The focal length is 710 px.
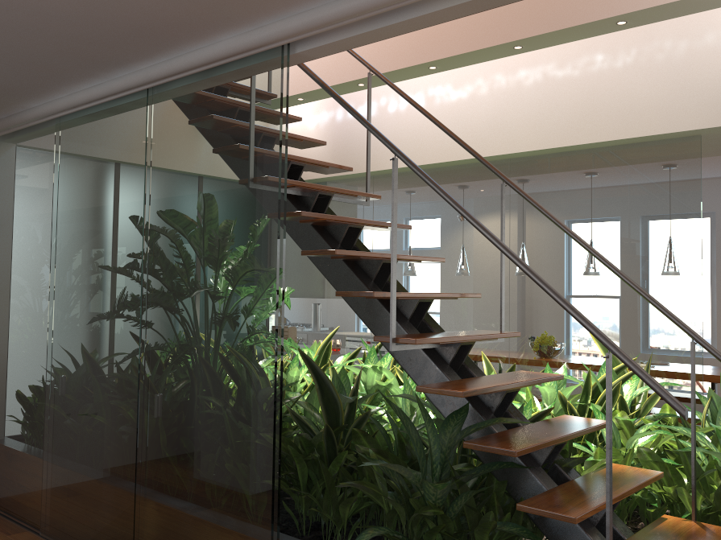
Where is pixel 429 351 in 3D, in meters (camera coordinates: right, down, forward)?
(0.28, 0.32, 2.87)

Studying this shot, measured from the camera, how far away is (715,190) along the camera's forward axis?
8279mm

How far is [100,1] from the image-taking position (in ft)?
8.03

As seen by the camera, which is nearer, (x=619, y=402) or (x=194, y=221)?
(x=194, y=221)

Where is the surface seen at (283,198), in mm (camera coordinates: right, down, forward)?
(-297, -275, 2730)

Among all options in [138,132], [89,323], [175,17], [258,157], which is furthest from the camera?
[89,323]

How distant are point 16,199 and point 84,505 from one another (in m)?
1.90

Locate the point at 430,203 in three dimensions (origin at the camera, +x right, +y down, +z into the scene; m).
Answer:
(0.51, -0.49, 5.26)

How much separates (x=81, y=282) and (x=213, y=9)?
1.76m

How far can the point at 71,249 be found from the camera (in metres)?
3.73

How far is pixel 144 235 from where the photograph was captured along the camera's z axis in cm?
328

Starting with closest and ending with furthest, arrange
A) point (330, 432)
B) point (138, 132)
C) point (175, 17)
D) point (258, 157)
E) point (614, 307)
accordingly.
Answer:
point (175, 17) < point (258, 157) < point (330, 432) < point (138, 132) < point (614, 307)

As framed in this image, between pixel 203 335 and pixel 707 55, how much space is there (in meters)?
3.07

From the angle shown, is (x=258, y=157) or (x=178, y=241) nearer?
(x=258, y=157)

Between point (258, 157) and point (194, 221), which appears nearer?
point (258, 157)

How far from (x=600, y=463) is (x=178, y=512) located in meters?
1.77

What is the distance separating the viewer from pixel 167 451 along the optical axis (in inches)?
122

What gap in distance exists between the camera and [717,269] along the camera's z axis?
27.1ft

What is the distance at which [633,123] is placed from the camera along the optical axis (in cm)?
416

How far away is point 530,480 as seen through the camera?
2.53 m

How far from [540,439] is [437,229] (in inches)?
113

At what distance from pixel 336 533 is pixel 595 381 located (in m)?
1.61

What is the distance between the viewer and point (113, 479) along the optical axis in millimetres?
3382
